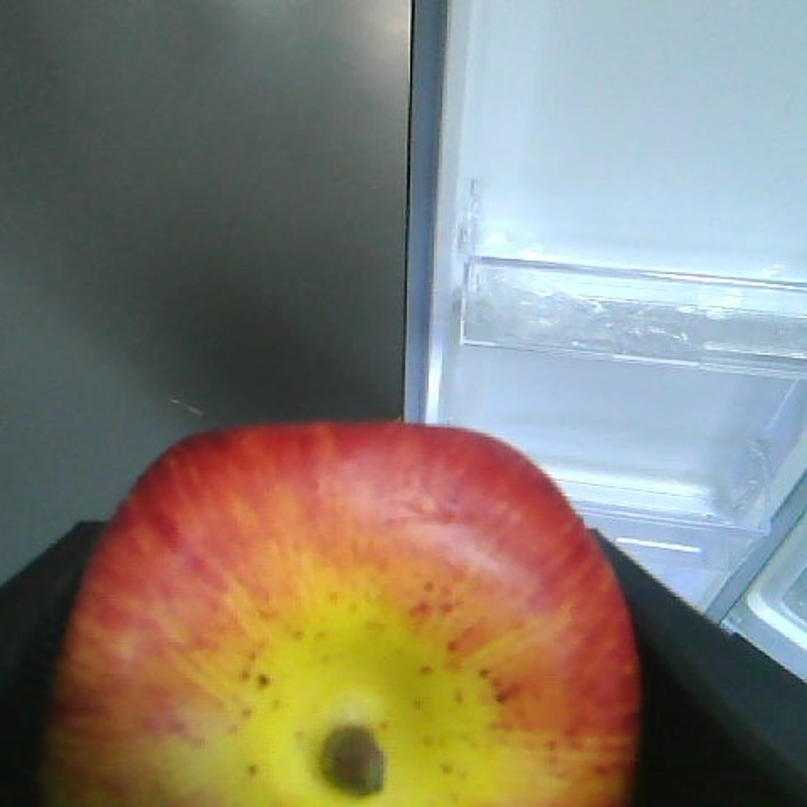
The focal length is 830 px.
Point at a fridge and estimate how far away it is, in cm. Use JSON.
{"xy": [643, 236], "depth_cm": 56.5}
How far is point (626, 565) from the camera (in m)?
0.104
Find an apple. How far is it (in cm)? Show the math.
Position in the image: (327, 614)
Endpoints: (71, 614), (627, 614)
Span in the image = 627 − 71 = 556 px
Real span ≈ 6.0 cm
Depth = focal length × real span ÷ span in the image = 830 × 6.0 ÷ 556 = 9.0 cm
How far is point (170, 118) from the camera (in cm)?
194.8
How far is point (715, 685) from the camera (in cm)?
8.0
